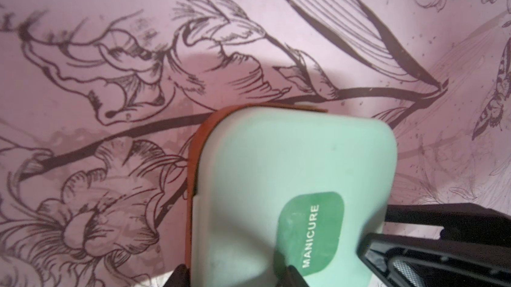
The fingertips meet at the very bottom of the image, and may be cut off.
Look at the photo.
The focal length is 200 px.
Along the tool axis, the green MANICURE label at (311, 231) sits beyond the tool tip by 8mm.
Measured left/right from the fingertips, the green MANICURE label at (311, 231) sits 34mm right.
